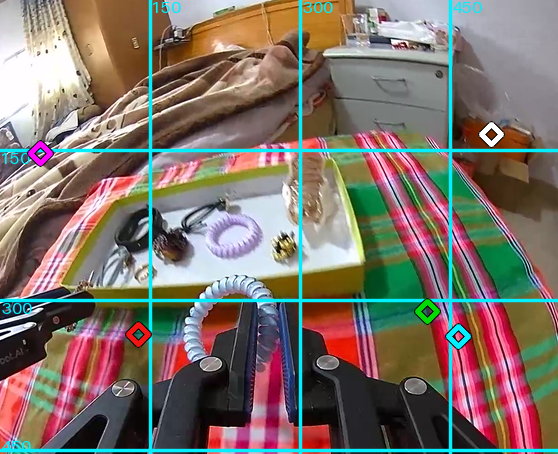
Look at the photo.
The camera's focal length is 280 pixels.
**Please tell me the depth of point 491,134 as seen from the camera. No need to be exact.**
76 cm.

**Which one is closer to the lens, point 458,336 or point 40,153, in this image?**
Point 458,336.

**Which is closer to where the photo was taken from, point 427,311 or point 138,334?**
Point 427,311.

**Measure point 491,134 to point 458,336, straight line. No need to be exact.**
97 cm.

